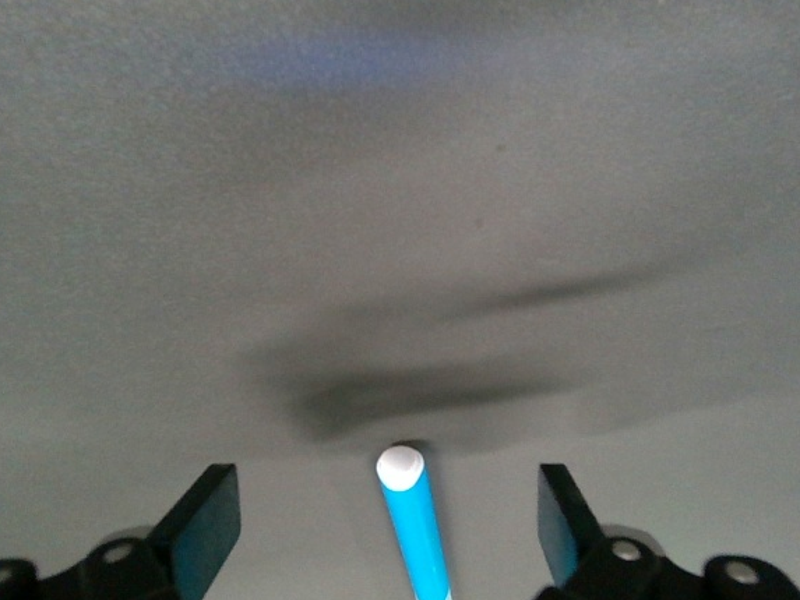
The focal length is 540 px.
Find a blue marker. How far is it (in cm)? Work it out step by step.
Pixel: (401, 470)
Edge pixels: (400, 542), (438, 533)
Size in the image = sqrt((438 - 400)^2 + (542 - 533)^2) = 39 px
True size ≈ 1.3 cm
Distance from the camera = focal length * true size / size in the image = 540 * 1.3 / 39 = 18.0 cm
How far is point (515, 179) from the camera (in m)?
0.12
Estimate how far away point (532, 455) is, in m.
0.18
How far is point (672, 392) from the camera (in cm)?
16.5
